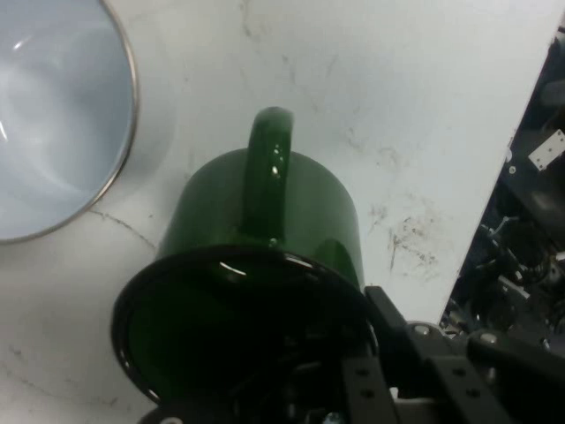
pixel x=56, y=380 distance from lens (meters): 0.307
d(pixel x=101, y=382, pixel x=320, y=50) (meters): 0.222
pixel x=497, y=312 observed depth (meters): 0.663
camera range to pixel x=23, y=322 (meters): 0.302
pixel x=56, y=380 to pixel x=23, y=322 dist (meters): 0.038
